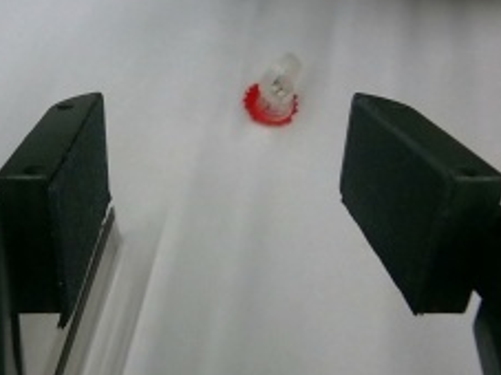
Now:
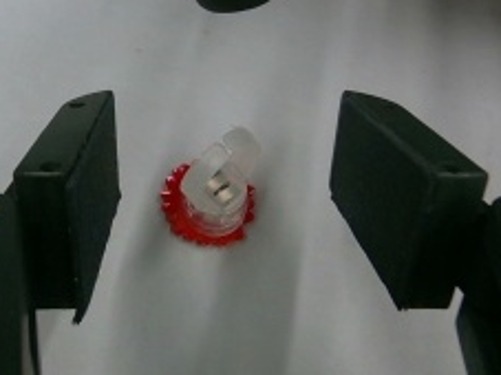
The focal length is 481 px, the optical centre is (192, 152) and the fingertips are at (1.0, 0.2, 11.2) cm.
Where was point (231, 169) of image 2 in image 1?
[284, 80]
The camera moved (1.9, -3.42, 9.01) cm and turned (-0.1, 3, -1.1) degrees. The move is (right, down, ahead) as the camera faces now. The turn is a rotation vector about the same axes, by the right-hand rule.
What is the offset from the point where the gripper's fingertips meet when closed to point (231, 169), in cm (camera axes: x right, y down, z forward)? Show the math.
Match in image 1: (284, 80)
Lens distortion: small
Corrected for the turn = (284, 80) rotated by (0.1, -3, 1.1) degrees = (260, 81)
Shift in y = 81 − 169 = -88 px
Pixels from centre = 81 − 152 = -71 px
Depth = (focal length × move down − pixels from centre × move ahead) / shift = (481 × (-3.42) − (-71) × 9.01) / (-88) = (-1645.02 − (-639.71)) / (-88) = -1005.31 / (-88) = 11.4 cm
Right of the camera = (x − centre x) × depth / focal length = (231 − 192) × 11.4 / 481 = 0.9 cm
Down from the camera = (y − centre y) × depth / focal length = (169 − 152) × 11.4 / 481 = 0.4 cm
Offset = (right, down, depth) − fingertips = (0.9, 0.4, 11.4) − (1.0, 0.2, 11.2) = (-0.1, 0.2, 0.2) cm
Would the fingertips close on that exact spot? yes
